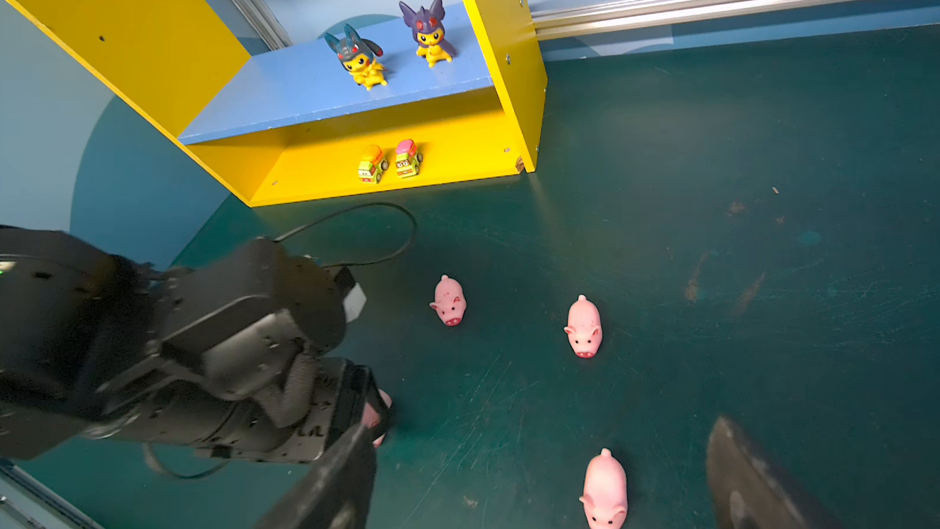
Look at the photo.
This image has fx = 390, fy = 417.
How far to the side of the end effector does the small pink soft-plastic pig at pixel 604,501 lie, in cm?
5.3 to the right
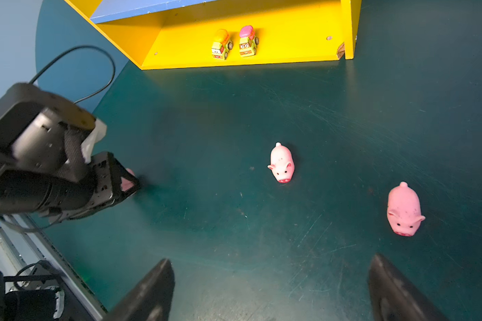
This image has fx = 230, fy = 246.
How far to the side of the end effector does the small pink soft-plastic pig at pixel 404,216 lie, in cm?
14.7 to the right
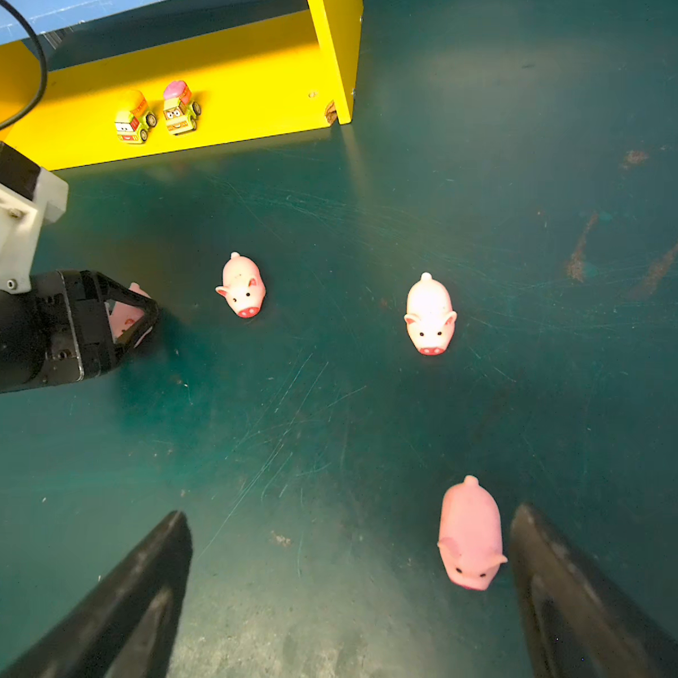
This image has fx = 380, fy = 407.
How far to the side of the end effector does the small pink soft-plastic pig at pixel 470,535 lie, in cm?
6.8 to the right
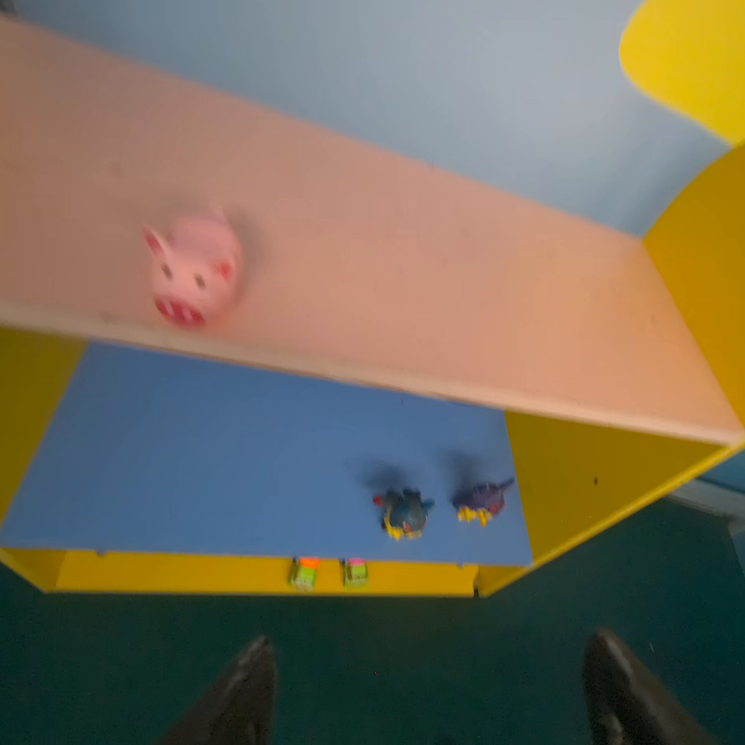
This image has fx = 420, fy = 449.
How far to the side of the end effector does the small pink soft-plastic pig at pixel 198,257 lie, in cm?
8.8 to the left
